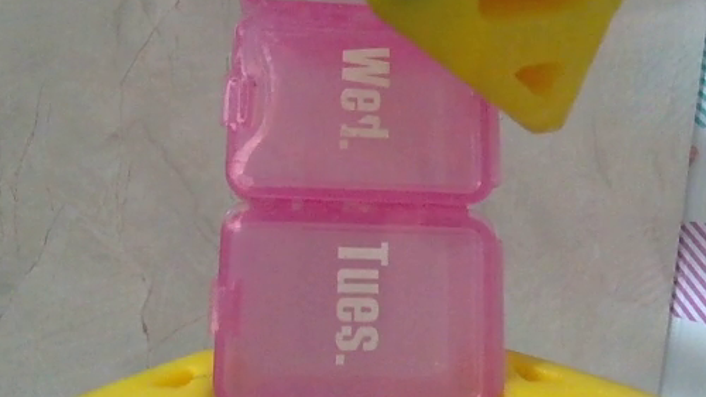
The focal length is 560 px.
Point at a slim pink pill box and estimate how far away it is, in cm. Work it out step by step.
Position in the image: (353, 311)
Edges: (213, 310), (501, 313)
Apparent size = √((501 − 213)² + (313 − 310)²) = 288 px
True size ≈ 3.9 cm
Depth = focal length × true size ÷ apparent size = 560 × 3.9 ÷ 288 = 7.6 cm
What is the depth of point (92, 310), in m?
0.244
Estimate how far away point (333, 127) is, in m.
0.075
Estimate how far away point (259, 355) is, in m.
0.071
